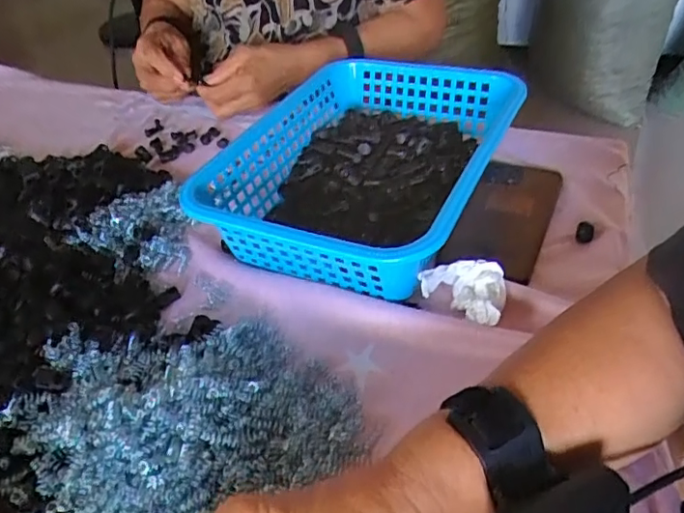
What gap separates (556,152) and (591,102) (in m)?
1.093

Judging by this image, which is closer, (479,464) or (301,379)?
(479,464)

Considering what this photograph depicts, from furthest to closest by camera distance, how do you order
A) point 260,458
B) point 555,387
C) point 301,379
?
1. point 301,379
2. point 260,458
3. point 555,387

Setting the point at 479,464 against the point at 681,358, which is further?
the point at 681,358

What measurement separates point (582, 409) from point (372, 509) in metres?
0.129

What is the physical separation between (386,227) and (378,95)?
20.4cm

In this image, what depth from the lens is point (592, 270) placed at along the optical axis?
0.444 metres

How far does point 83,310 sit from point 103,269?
2.44 inches

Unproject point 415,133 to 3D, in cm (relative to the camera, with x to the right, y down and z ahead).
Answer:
(7.4, -12.3, 55.2)

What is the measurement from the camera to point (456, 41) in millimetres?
1676

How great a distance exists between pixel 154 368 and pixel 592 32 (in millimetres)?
1458

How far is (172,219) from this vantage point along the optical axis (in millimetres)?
540

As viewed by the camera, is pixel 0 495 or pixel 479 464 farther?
pixel 0 495

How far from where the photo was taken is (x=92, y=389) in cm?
37.3

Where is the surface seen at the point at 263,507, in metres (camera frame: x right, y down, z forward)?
(-0.036, 0.113, 0.251)

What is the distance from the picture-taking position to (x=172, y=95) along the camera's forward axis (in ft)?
2.338

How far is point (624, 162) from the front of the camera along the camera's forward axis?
548 millimetres

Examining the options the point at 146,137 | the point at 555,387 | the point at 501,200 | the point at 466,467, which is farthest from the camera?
the point at 146,137

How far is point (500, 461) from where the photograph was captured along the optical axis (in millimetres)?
272

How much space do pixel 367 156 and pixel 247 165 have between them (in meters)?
0.112

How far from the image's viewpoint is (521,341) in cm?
38.2

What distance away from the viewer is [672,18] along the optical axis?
1.436m

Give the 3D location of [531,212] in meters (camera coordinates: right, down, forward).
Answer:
(0.172, -0.040, 0.499)
